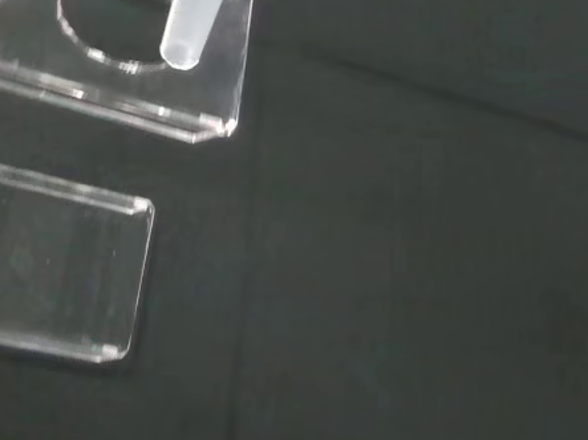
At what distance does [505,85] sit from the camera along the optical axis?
2.129ft

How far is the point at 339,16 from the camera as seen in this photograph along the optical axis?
2.021 ft

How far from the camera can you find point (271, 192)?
50.6 centimetres

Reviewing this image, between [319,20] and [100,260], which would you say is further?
[319,20]

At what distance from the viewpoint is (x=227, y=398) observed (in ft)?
1.41

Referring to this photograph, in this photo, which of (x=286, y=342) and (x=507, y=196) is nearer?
(x=286, y=342)

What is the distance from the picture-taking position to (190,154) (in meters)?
0.50

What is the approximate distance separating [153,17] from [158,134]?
0.10 m

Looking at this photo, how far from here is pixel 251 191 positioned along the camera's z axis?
1.645ft

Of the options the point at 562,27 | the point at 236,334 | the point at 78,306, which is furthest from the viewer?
the point at 562,27

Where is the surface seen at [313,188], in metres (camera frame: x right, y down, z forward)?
(0.013, -0.020, 0.521)

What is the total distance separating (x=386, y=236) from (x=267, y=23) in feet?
0.60

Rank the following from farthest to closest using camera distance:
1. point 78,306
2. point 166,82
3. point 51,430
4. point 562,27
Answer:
point 562,27
point 78,306
point 51,430
point 166,82

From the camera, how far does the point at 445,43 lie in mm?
648

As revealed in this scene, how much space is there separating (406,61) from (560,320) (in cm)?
22.3

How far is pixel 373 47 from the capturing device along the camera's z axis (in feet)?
2.01

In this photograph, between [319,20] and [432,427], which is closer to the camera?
[432,427]

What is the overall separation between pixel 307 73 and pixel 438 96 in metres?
0.11

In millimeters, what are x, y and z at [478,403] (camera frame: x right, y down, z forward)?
(110, 109, 485)

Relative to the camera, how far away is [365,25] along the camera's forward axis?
62.2 cm

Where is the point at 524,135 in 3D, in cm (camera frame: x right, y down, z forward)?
(17.8, -6.5, 62.6)

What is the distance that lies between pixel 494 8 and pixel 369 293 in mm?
328

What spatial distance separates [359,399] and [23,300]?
0.618 feet
